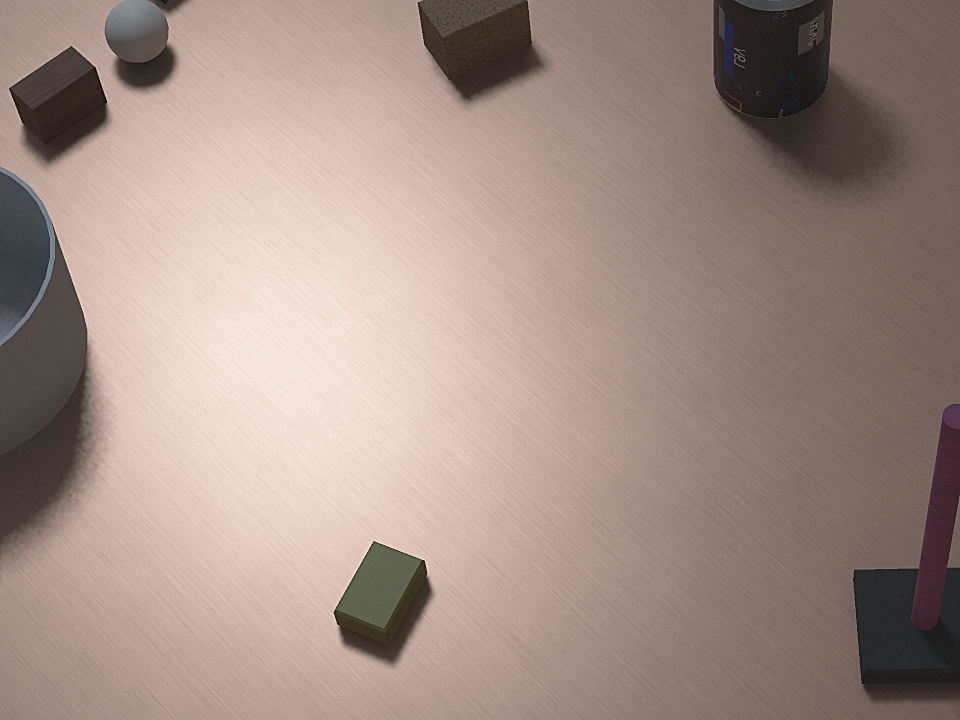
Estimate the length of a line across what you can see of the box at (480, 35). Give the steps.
Actual size ≈ 7.0 cm
Edges: (424, 41), (530, 30)
Size in the image = √((530 - 424)² + (41 - 30)²) = 107 px
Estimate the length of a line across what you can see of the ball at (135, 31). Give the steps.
Actual size ≈ 4.2 cm
Edges: (105, 31), (168, 31)
Size in the image = 168 - 105 = 63 px
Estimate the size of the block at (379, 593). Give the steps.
Actual size ≈ 5.2 cm
Edges: (358, 632), (402, 552)
Size in the image = √((402 - 358)² + (632 - 552)²) = 91 px
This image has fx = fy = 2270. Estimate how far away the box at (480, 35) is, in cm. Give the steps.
Distance = focal length · actual size / size in the image = 2270 · 7.0 / 107 = 148.5 cm
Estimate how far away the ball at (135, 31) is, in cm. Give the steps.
Distance = focal length · actual size / size in the image = 2270 · 4.2 / 63 = 151.3 cm
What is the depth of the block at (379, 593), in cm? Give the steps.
Distance = focal length · actual size / size in the image = 2270 · 5.2 / 91 = 129.7 cm
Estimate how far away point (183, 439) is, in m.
1.362
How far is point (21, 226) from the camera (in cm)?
141.0
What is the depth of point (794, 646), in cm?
125.1
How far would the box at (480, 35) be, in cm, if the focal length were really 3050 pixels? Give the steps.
Distance = focal length · actual size / size in the image = 3050 · 7.0 / 107 = 199.5 cm
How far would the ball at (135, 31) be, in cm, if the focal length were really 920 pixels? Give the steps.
Distance = focal length · actual size / size in the image = 920 · 4.2 / 63 = 61.3 cm
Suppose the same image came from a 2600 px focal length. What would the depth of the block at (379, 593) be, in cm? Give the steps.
Distance = focal length · actual size / size in the image = 2600 · 5.2 / 91 = 148.6 cm
